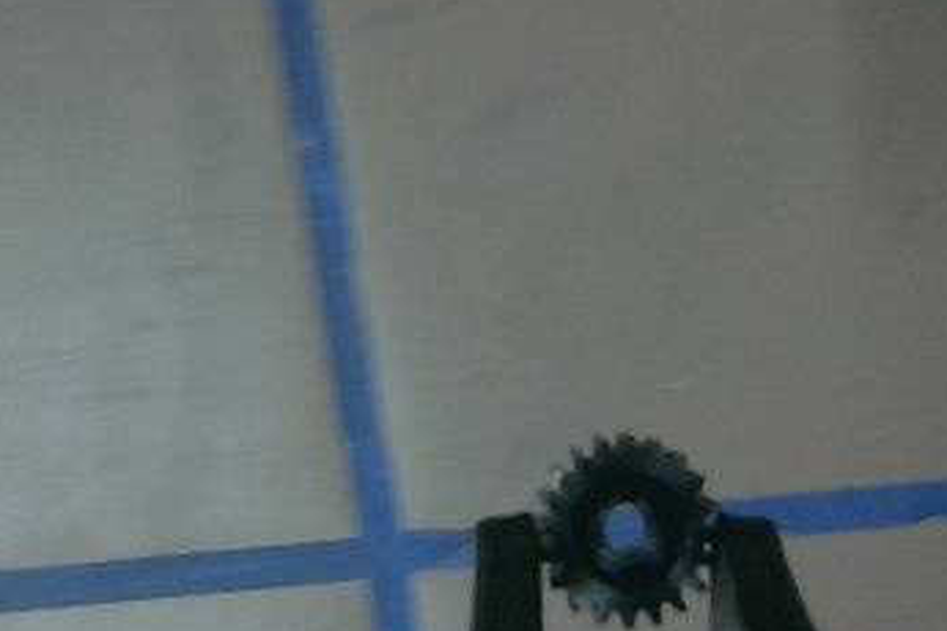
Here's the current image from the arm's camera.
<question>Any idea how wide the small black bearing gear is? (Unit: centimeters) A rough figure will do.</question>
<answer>Approximately 2 centimeters</answer>
